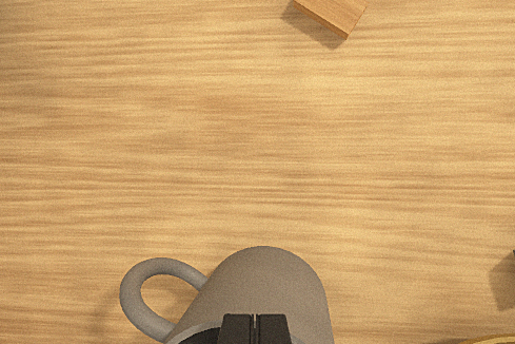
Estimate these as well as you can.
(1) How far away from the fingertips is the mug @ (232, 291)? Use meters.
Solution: 0.044m.
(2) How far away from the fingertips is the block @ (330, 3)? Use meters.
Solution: 0.190m.
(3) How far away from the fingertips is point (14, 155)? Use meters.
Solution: 0.230m.
